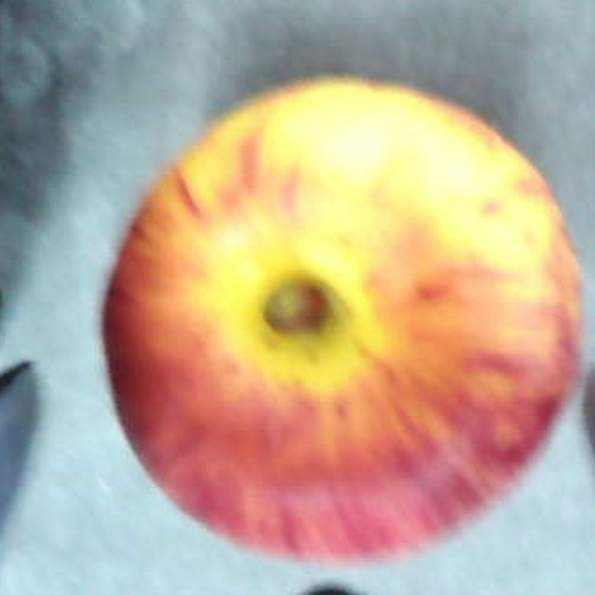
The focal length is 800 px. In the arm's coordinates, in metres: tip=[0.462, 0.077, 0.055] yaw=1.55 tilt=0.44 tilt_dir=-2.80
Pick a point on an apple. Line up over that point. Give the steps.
Apple: at (341, 315)
Where the gripper would land: (319, 383)
Offset right in the picture ≈ 0.008 m
Offset up in the picture ≈ 0.013 m
Picture right, in the arm's axes = (cos(yaw), sin(yaw)) = (cos(1.55), sin(1.55)) = (0.021, 1.000)
Picture up, in the arm's axes = (-sin(yaw), cos(yaw)) = (-1.000, 0.021)
Move = offset right × picture right + offset up × picture up = 0.008 × (0.021, 1.000) + 0.013 × (-1.000, 0.021) = (-0.013, 0.008) m
New position = tip + move = (0.462, 0.077) + (-0.013, 0.008) = (0.449, 0.085) m
Length of the move = √((-0.013)² + 0.008²) = 0.015 m
Already lined up (within 0.02 m)? 0.015 < 0.02, so yes
